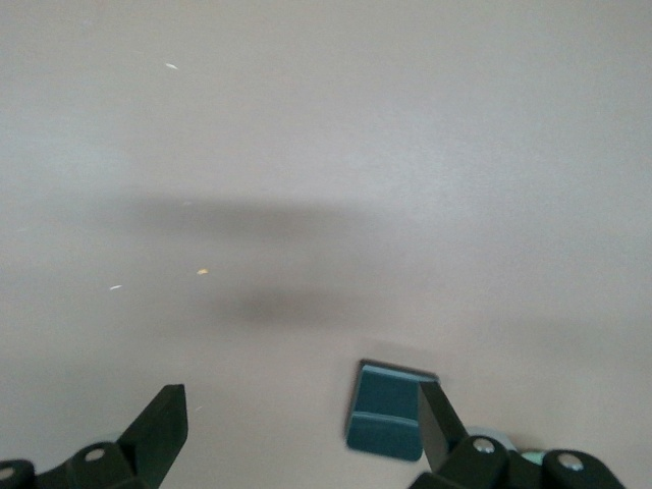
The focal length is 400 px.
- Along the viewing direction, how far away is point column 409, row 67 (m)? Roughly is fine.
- 0.33 meters
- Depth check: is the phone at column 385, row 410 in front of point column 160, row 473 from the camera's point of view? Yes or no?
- no
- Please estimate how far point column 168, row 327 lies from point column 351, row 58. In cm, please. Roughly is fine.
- 29 centimeters
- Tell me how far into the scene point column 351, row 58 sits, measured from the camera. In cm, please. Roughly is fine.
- 33 centimeters
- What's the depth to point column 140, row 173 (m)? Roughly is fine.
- 0.35 meters
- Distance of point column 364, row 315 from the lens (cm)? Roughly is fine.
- 36 centimeters
